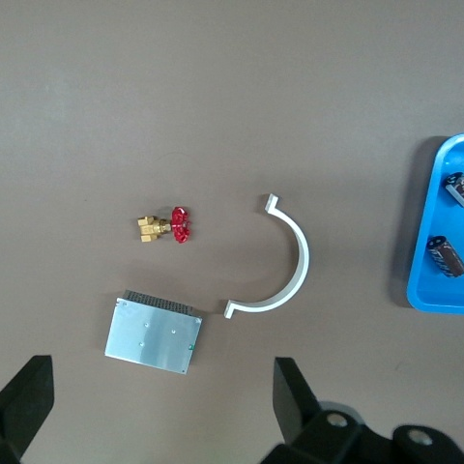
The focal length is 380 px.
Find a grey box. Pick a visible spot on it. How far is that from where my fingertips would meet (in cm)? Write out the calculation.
Where the fingertips would meet: pixel (163, 377), depth ≈ 16.4 cm
Grey box: pixel (155, 331), depth ≈ 56.4 cm
Forward = object depth - fingertip depth = 56.4 - 16.4 = 40.0 cm
Right of the fingertips ≈ -3.7 cm
Down from the fingertips ≈ 8.1 cm
Total distance = √(forward² + right² + down²) = √(40.0² + (-3.7)² + 8.1²) = 41.0 cm
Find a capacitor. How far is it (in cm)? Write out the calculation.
Location: (442, 251)
Opposite edges: (432, 237), (458, 275)
Size in pixels = √((458 - 432)² + (275 - 237)²) = 46 px
Real size ≈ 6.6 cm
Distance from the camera = focal length × real size / size in pixels = 380 × 6.6 / 46 = 54.5 cm
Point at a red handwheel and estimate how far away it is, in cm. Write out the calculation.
Location: (180, 222)
Opposite edges: (178, 207), (182, 242)
Size in pixels = √((182 - 178)² + (242 - 207)²) = 35 px
Real size ≈ 5.1 cm
Distance from the camera = focal length × real size / size in pixels = 380 × 5.1 / 35 = 55.4 cm
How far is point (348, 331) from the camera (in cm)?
60.4
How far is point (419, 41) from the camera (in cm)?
51.1
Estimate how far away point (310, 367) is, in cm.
61.8
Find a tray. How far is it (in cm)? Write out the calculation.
Location: (433, 292)
Opposite edges: (449, 138), (449, 312)
Size in pixels = 312 - 138 = 174 px
Real size ≈ 25.9 cm
Distance from the camera = focal length × real size / size in pixels = 380 × 25.9 / 174 = 56.6 cm
